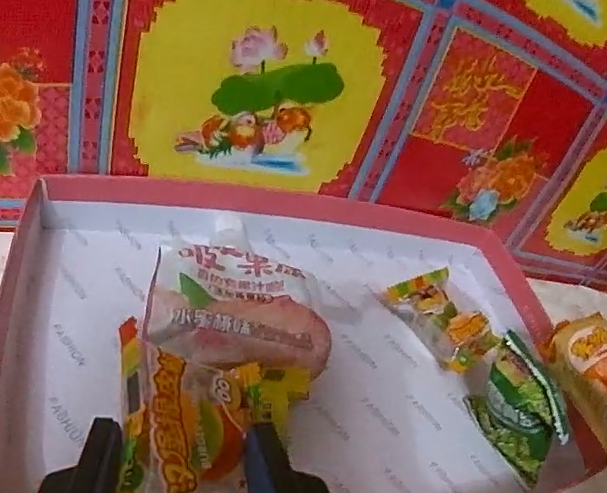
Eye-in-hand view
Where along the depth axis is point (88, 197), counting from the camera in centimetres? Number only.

21.0

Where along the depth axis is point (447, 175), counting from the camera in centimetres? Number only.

27.5

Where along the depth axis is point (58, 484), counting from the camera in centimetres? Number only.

7.6

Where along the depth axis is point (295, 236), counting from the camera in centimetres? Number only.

26.4

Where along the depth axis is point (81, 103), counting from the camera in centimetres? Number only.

18.2

